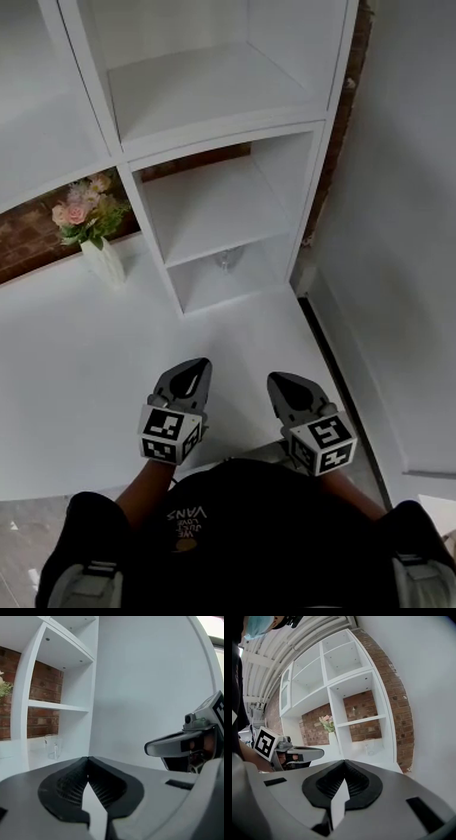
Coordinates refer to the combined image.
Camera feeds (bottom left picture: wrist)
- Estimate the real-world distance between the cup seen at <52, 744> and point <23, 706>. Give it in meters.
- They're about 0.344 m apart.
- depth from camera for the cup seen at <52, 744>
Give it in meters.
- It's 0.407 m away.
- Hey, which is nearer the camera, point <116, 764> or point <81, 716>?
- Point <116, 764> is the nearer one.
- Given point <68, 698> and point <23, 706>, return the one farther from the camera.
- Point <68, 698>, it's more distant.
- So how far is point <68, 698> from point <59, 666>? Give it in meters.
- Around 0.192 m, point to point.
